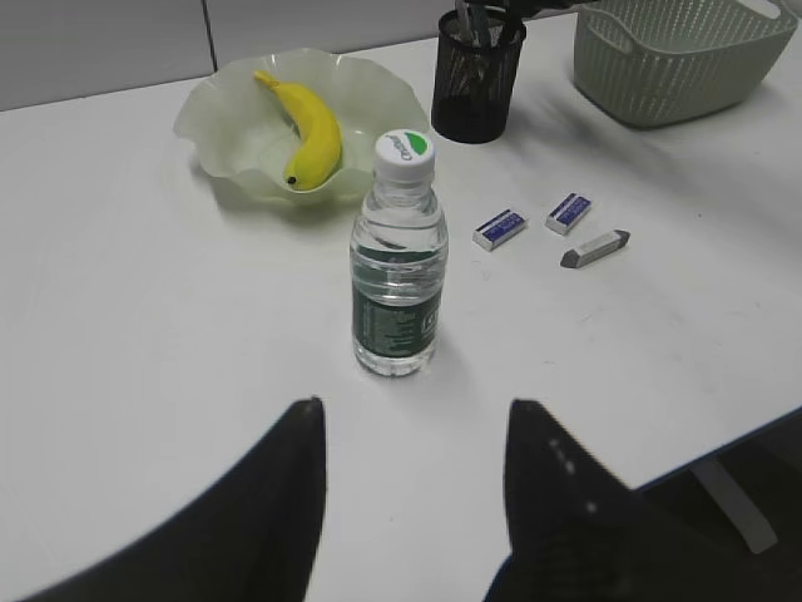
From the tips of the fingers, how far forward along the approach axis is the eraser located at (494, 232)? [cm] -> 39.0 centimetres
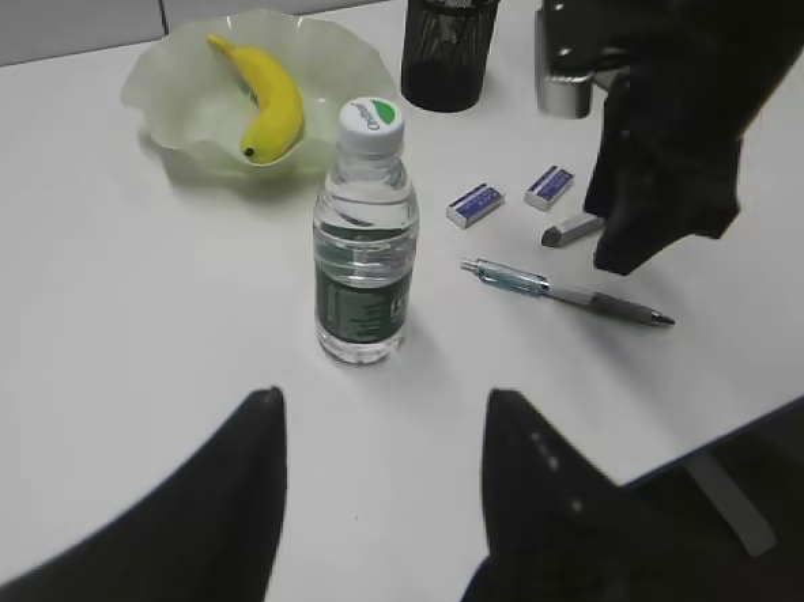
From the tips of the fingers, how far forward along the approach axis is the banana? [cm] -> 41.5 centimetres
